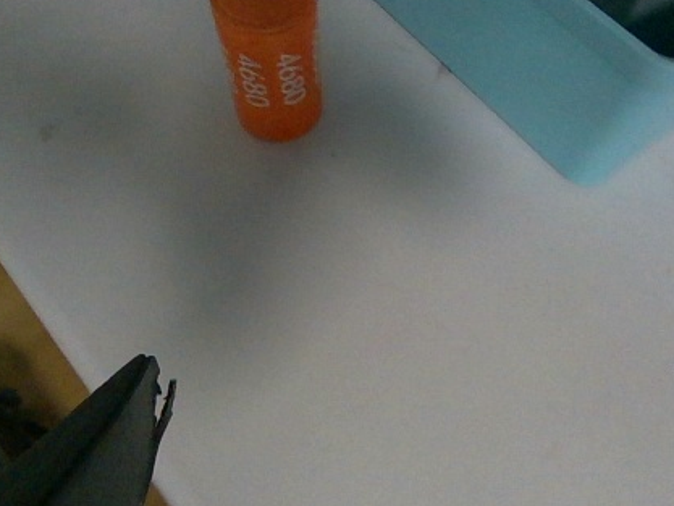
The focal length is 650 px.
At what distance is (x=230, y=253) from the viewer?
0.300 metres

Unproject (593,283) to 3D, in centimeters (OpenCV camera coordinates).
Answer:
(11.8, 1.4, 29.6)

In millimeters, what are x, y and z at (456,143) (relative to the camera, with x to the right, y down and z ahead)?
(61, -57, 327)

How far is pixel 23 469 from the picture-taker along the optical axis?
76 millimetres

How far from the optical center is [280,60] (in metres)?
0.269

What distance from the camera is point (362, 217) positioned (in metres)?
0.310

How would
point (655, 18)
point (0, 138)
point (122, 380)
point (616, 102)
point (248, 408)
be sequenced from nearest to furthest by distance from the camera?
point (122, 380) < point (616, 102) < point (248, 408) < point (655, 18) < point (0, 138)

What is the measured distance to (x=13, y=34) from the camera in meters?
0.352

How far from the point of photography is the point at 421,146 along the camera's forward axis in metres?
0.326

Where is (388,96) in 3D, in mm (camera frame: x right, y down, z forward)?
(28, -84, 339)

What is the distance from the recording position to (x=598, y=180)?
0.310 meters

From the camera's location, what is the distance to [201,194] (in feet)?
1.025

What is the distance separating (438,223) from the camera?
308 millimetres

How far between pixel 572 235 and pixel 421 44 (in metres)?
0.134

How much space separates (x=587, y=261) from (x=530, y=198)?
0.040m

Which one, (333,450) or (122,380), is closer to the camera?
(122,380)

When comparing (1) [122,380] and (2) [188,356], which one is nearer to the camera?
(1) [122,380]

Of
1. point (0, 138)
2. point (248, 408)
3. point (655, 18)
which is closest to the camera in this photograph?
point (248, 408)

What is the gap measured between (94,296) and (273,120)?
11.5 cm

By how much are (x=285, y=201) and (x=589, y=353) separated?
0.155 m

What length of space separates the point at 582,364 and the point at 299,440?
0.412 ft

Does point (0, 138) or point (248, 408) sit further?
point (0, 138)

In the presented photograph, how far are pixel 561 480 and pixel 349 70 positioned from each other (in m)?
0.225
